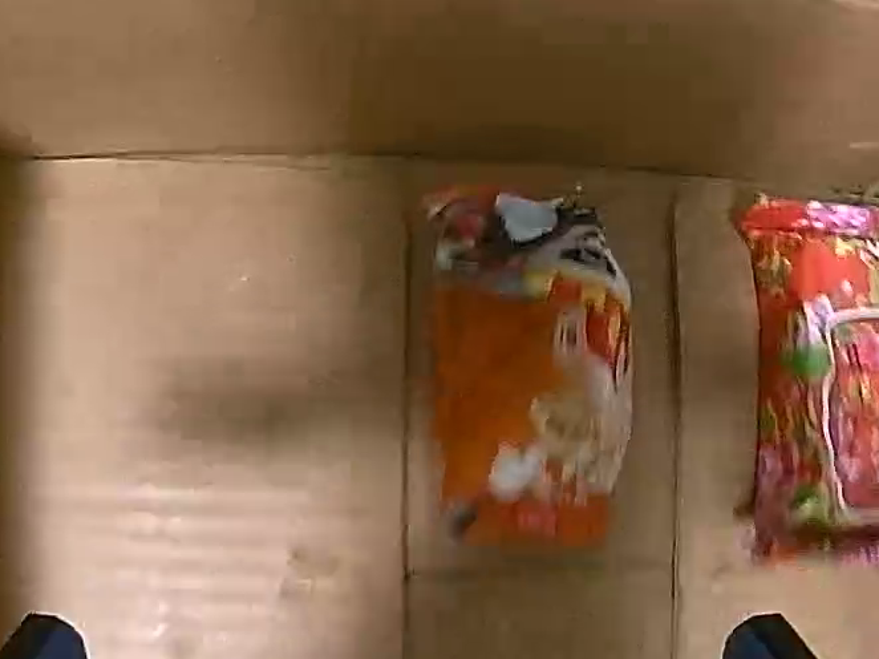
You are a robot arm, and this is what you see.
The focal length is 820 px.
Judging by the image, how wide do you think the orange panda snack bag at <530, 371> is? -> 46 millimetres
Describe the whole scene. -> A camera looks down into what appears to be a cardboard box, with creases running across its brown base. A mostly orange packet lies near the middle, and a shiny red one with green and white patches is cut off by the right edge. Two dark gripper tips poke in at the bottom of the view, and the left side of the base is empty.
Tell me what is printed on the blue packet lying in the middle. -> The packet in the middle is mostly orange rather than blue, and it has a blurry black, white and yellow design on it.
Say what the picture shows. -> The picture shows two colourful packets lying on a brown cardboard surface, seen from above.
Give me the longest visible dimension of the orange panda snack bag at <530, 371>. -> 80 millimetres
